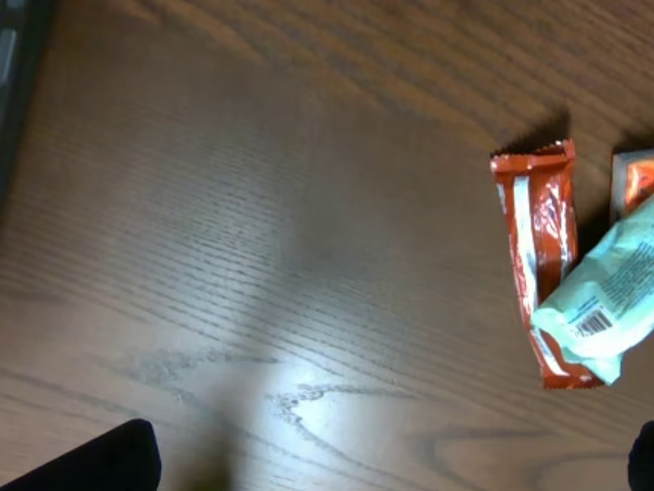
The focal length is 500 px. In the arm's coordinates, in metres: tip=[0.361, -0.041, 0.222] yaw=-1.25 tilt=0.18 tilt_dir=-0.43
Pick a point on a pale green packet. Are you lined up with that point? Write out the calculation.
Pale green packet: pixel (610, 301)
Where the gripper would land: (346, 211)
Gap right in the picture ≈ 0.151 m
Gap up in the picture ≈ -0.043 m
Picture right, in the arm's axes = (cos(yaw), sin(yaw)) = (cos(-1.25), sin(-1.25)) = (0.315, -0.949)
Picture up, in the arm's axes = (-sin(yaw), cos(yaw)) = (0.949, 0.315)
Move = gap right · picture right + gap up · picture up = 0.151 · (0.315, -0.949) + (-0.043) · (0.949, 0.315) = (0.007, -0.157) m
Goal = tip + move = (0.361, -0.041) + (0.007, -0.157) = (0.368, -0.198) m
Distance to move = √(0.007² + (-0.157)²) = 0.157 m
Lined up (within 0.02 m)? 0.157 ≥ 0.02, so no
